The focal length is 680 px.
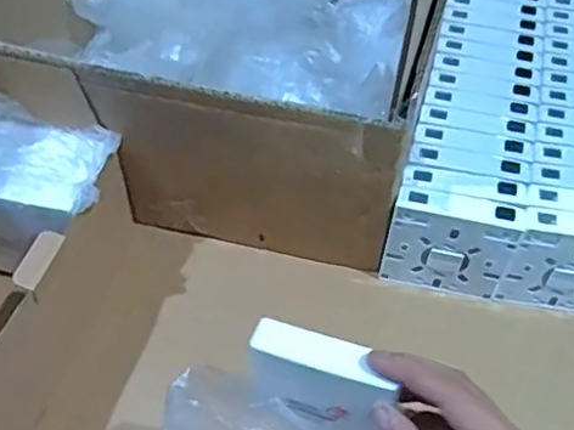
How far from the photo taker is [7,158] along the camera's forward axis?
0.45 metres

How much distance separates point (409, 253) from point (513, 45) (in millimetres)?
209

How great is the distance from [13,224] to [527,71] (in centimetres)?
39.6

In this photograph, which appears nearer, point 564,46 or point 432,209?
point 432,209

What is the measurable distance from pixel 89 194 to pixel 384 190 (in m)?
0.18

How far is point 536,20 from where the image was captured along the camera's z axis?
1.881ft

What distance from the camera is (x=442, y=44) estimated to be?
0.55 metres

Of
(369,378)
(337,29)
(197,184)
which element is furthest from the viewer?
(337,29)

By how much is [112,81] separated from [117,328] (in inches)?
6.67

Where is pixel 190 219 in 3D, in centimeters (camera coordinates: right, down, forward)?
(-7.2, 0.3, 51.3)

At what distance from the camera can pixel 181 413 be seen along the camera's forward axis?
305 millimetres

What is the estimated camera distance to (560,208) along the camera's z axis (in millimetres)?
446

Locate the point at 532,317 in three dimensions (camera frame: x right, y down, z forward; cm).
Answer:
(18.4, 7.7, 49.7)

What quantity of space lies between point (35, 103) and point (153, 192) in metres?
0.10

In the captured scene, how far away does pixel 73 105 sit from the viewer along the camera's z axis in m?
0.45

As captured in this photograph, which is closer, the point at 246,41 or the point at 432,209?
the point at 432,209

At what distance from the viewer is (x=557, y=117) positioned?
0.50 meters

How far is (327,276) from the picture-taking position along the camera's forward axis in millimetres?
512

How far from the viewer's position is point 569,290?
47.5 cm

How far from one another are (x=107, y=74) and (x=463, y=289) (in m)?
0.29

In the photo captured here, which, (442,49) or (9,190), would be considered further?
(442,49)

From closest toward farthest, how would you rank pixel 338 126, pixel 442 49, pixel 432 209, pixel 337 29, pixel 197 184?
pixel 338 126
pixel 432 209
pixel 197 184
pixel 442 49
pixel 337 29

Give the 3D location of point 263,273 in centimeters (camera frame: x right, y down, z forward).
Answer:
(-1.8, 4.5, 51.1)
